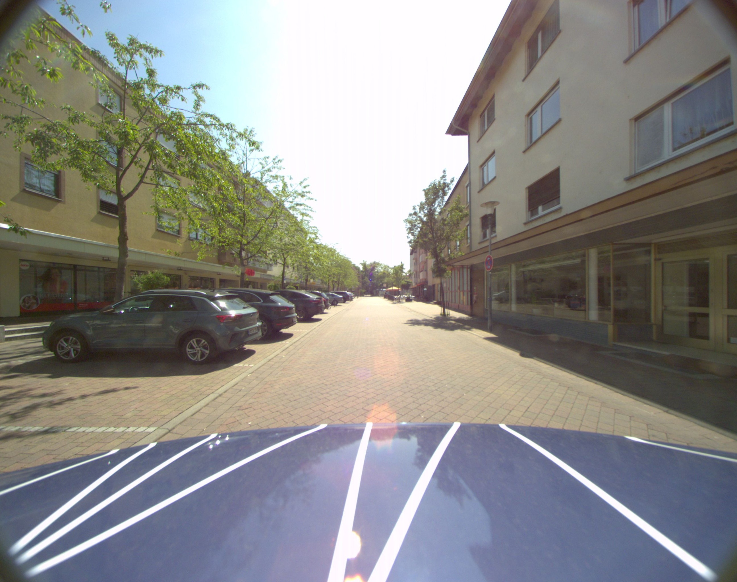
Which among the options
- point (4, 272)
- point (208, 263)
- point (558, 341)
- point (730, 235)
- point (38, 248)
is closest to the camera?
point (730, 235)

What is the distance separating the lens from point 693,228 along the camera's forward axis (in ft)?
16.3

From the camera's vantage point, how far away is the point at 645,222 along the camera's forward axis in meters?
5.75

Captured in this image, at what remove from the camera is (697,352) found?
19.1 ft

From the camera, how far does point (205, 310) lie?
552 centimetres

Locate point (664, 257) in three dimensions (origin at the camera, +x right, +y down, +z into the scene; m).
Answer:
(7.34, -0.90, 6.45)

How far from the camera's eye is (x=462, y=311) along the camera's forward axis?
1929 centimetres

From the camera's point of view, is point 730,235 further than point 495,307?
No

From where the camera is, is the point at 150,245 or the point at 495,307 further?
the point at 150,245

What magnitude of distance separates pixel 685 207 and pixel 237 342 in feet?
29.8

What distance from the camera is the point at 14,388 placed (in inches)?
172

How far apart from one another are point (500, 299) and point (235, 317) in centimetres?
1174

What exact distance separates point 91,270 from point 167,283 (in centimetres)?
476

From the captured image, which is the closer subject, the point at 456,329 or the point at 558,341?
the point at 558,341

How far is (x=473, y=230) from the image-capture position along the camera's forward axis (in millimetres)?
14971

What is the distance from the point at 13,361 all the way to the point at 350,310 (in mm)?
18424

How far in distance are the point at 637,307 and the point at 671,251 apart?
5.76 m

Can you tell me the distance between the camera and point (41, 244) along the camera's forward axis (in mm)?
8879

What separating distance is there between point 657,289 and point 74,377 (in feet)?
42.9

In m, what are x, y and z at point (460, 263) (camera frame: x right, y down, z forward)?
(4.71, -1.59, 13.40)

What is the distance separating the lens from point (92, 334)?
17.1ft

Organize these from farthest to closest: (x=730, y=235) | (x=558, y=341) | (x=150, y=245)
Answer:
(x=150, y=245) → (x=558, y=341) → (x=730, y=235)

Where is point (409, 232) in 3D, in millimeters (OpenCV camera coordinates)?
(2539, -3937, 16675)
